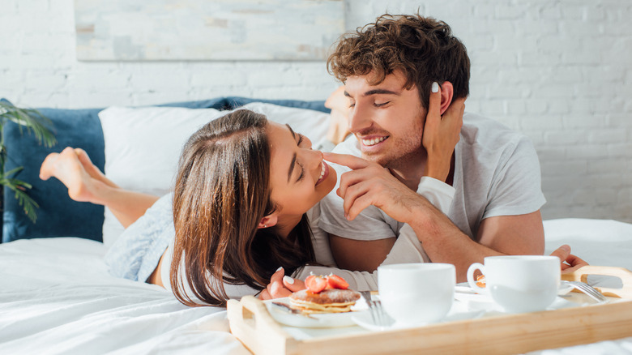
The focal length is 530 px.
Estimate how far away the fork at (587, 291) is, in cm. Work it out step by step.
Edge pixels: (562, 280), (607, 301)
Actual size ≈ 7.9 cm
Size in pixels = √((607 - 562)² + (301 - 280)²) = 50 px
Depth = focal length · actual size / size in pixels = 530 · 7.9 / 50 = 83.7 cm
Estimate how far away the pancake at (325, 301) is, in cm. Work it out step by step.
Edge pixels: (289, 298), (360, 297)
Actual size ≈ 11.1 cm
Size in pixels = √((360 - 289)² + (298 - 297)²) = 71 px
Depth = focal length · actual size / size in pixels = 530 · 11.1 / 71 = 82.9 cm
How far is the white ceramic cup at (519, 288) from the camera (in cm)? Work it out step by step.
Edge pixels: (467, 281), (561, 281)
Actual size ≈ 13.0 cm
Size in pixels = 561 - 467 = 94 px
Depth = focal length · actual size / size in pixels = 530 · 13.0 / 94 = 73.3 cm
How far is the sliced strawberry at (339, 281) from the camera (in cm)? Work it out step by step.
Edge pixels: (327, 283), (349, 284)
Actual size ≈ 3.5 cm
Size in pixels = √((349 - 327)² + (284 - 283)²) = 22 px
Depth = focal length · actual size / size in pixels = 530 · 3.5 / 22 = 84.3 cm
